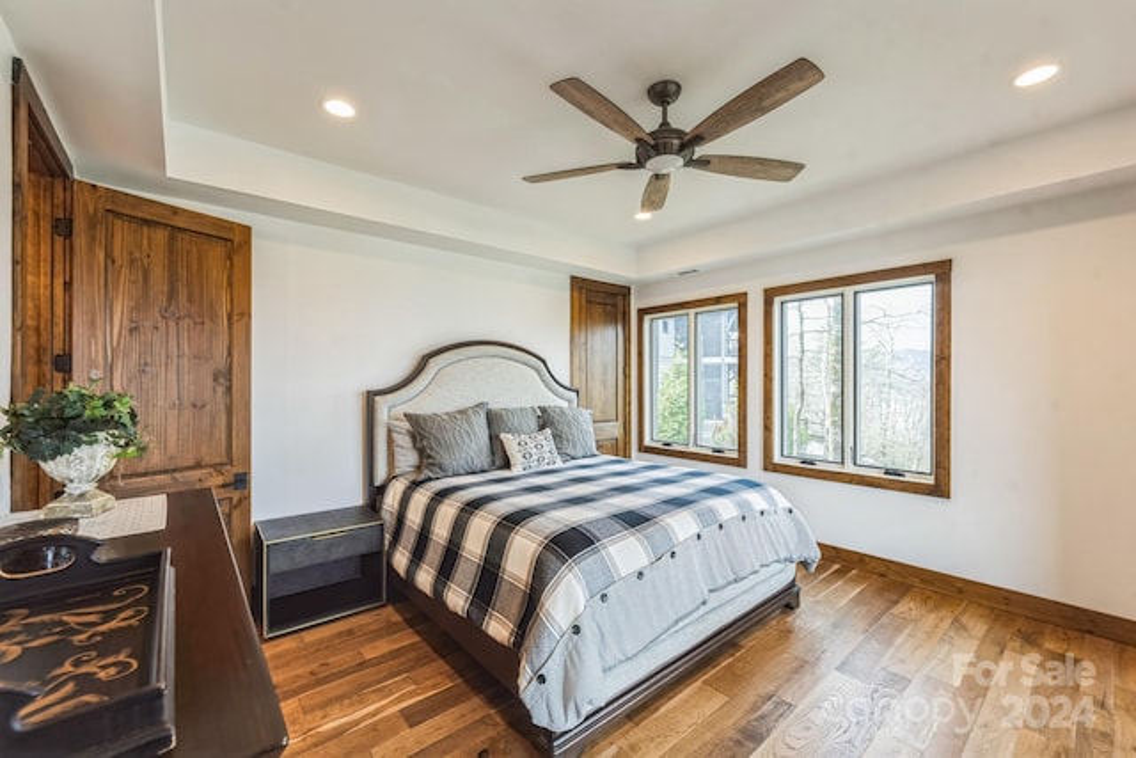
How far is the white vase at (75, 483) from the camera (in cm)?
144.6
